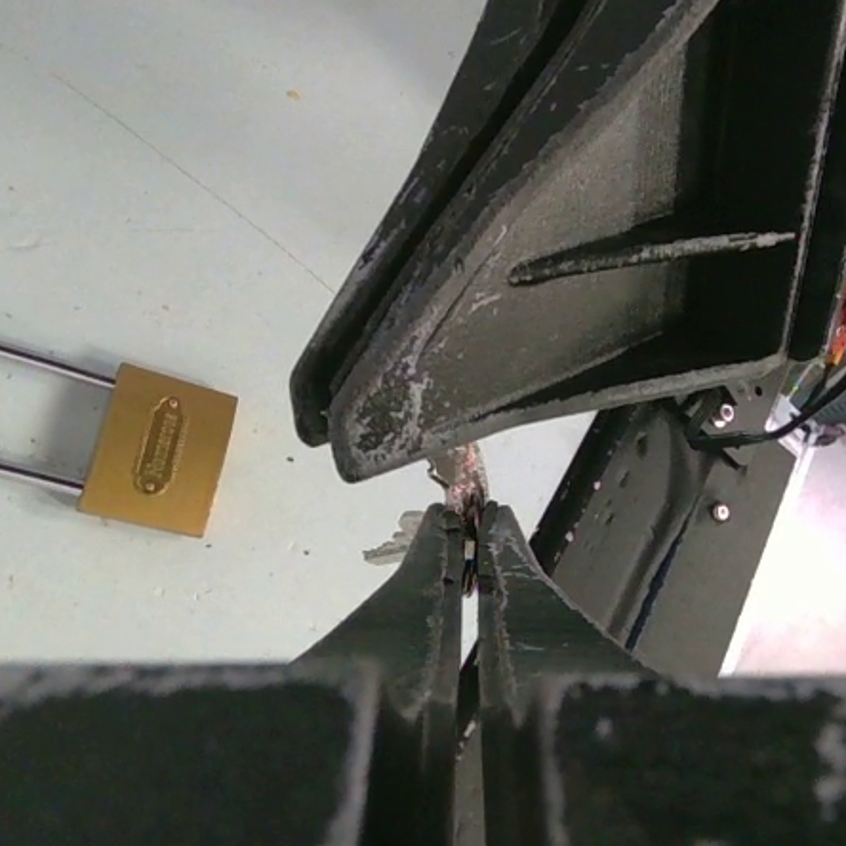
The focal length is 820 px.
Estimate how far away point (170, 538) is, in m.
0.312
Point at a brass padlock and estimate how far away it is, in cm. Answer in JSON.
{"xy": [149, 483], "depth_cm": 29.8}
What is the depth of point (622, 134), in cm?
12.0
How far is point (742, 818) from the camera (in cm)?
3.1
